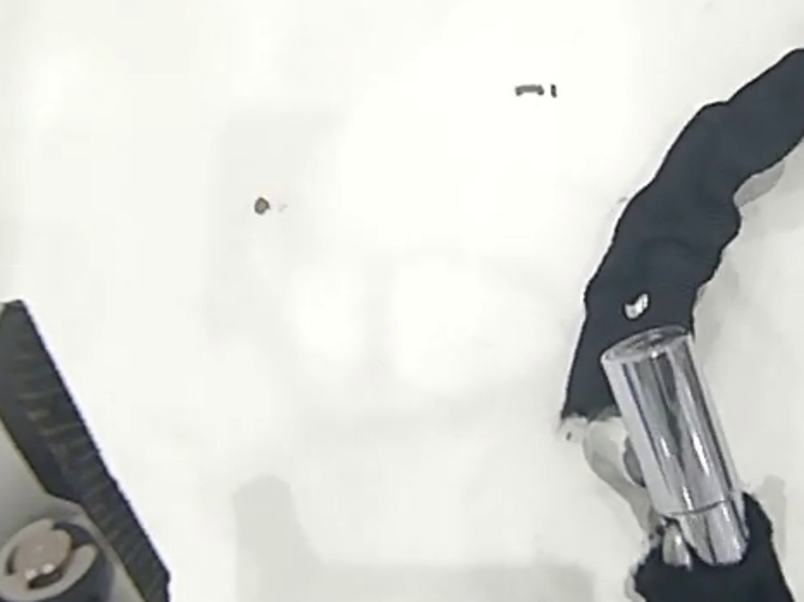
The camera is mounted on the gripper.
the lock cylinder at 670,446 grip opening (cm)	1.8
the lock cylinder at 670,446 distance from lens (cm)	16.8
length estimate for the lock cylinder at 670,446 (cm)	4.9
